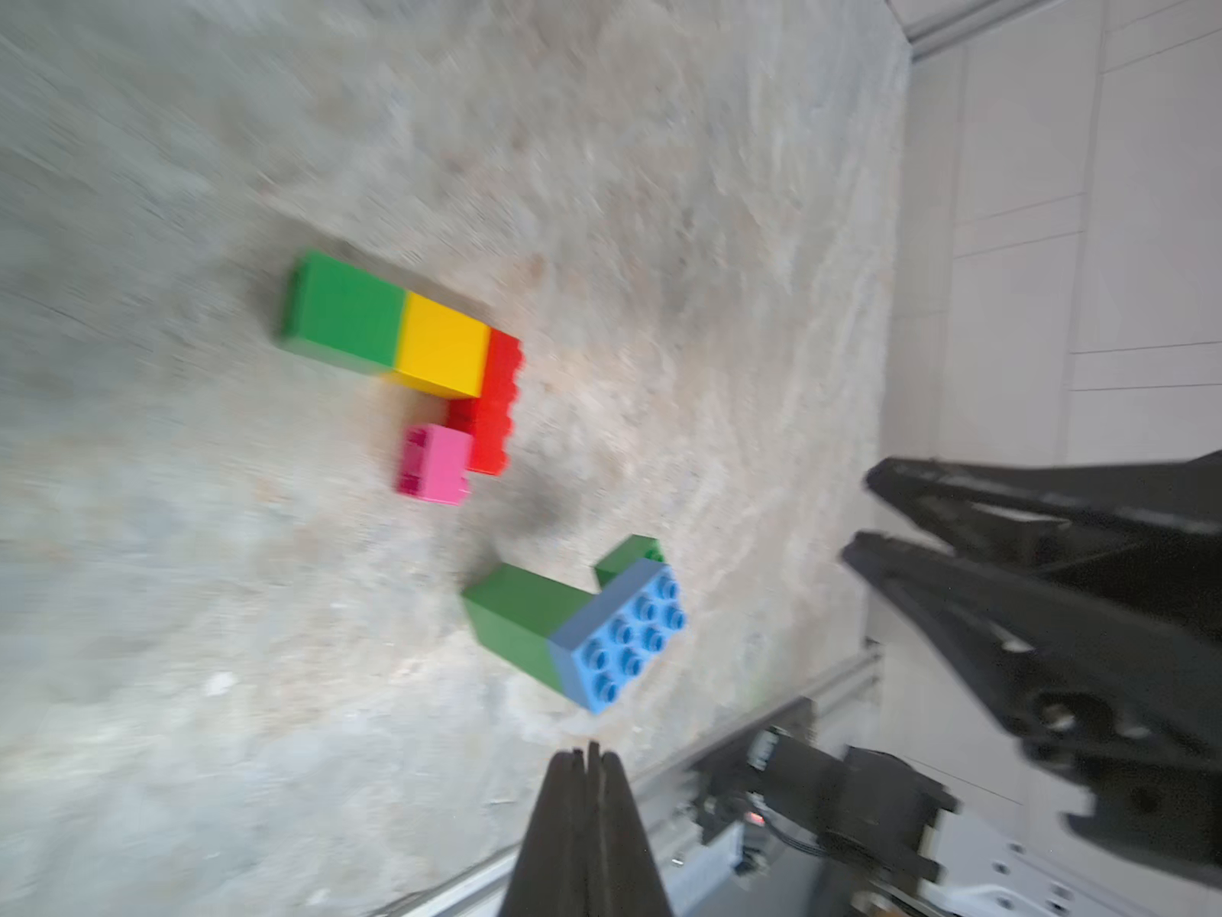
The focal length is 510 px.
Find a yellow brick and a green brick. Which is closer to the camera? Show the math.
Yellow brick: at (445, 338), depth ≈ 22.3 cm
Green brick: at (344, 322), depth ≈ 19.6 cm
Comparison: 19.6 < 22.3
Closer: green brick
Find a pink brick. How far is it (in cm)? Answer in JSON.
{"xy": [435, 447], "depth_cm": 22.5}
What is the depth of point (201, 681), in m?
0.20
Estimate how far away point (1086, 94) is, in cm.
53.4
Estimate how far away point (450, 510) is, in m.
0.26
